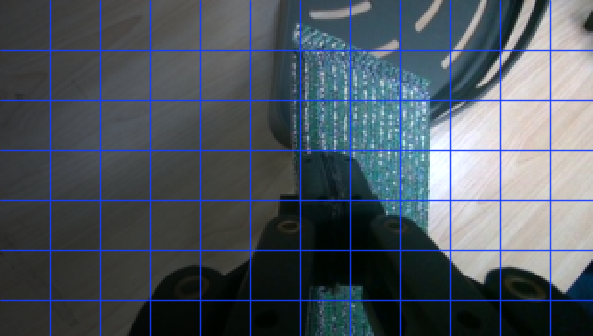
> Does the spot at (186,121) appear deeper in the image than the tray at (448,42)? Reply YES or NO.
NO
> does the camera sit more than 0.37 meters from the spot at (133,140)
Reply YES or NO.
NO
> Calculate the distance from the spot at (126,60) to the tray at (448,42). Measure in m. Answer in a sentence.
distance from the spot at (126,60) to the tray at (448,42) is roughly 0.262 meters
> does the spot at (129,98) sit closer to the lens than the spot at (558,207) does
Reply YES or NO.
YES
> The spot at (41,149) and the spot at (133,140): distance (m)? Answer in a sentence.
In the real scene, the spot at (41,149) and the spot at (133,140) are separated by 0.056 meters, point to point.
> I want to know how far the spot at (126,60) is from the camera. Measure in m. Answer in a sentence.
In camera coordinates, the spot at (126,60) has a depth of 0.209 meters.
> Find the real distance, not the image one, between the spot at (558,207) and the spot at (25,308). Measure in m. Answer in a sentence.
Measured in 3D, the distance from the spot at (558,207) to the spot at (25,308) is 0.432 meters.
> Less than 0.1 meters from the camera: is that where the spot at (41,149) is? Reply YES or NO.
NO
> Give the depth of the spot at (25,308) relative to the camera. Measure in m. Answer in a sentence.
As far as I can tell, the spot at (25,308) is 0.188 meters from the camera.
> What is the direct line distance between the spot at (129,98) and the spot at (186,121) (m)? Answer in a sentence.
The actual distance between the spot at (129,98) and the spot at (186,121) is close to 0.041 meters.
